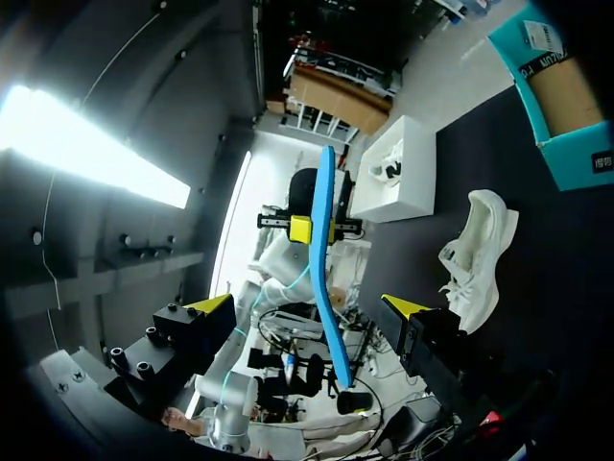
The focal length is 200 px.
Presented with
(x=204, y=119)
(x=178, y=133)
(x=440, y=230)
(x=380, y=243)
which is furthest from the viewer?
(x=204, y=119)

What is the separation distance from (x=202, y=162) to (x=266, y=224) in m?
4.67

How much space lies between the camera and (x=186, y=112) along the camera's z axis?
2.68m

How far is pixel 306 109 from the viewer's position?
418.7 cm

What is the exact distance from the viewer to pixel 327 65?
8.333 feet

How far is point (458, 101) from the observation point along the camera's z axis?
123.8cm

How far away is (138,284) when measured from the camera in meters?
2.51

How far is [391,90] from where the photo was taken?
2638 millimetres

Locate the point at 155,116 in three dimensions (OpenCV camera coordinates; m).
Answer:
(-2.174, -1.563, 1.965)

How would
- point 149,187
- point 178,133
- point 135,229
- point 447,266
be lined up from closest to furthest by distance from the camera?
1. point 447,266
2. point 149,187
3. point 135,229
4. point 178,133

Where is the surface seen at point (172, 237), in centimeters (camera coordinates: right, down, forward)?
(-280.9, 23.3, 351.6)

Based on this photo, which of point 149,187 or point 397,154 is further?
point 149,187

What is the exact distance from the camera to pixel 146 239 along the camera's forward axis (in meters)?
2.59

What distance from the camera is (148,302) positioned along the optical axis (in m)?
2.83

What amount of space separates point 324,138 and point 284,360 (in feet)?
16.36

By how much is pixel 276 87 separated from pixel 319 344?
5363 millimetres

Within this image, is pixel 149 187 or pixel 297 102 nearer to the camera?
pixel 149 187

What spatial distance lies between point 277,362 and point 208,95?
6039 mm

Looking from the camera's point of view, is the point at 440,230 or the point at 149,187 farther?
the point at 149,187

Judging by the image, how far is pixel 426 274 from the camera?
493 mm

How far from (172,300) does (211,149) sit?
3781 millimetres

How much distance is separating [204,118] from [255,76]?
147.4 cm

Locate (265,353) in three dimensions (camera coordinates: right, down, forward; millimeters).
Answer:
(-1075, 3178, 4271)
